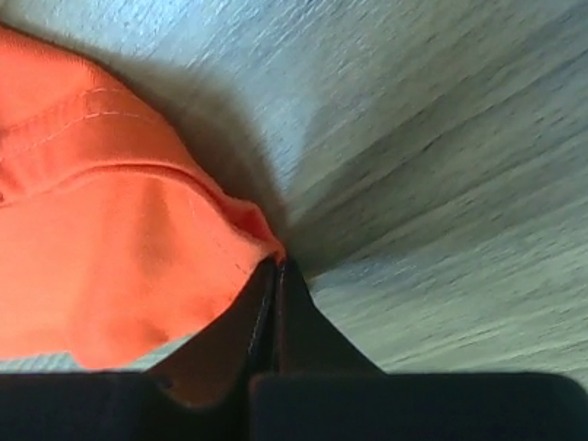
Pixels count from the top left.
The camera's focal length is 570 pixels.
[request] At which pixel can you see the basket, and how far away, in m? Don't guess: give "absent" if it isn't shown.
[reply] absent
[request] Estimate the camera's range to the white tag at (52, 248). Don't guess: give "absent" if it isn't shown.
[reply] absent
[request] how far away is the folded hem at (92, 140) from the camera in this shot
Don't guess: give "absent" if it isn't shown.
[reply] 0.123 m
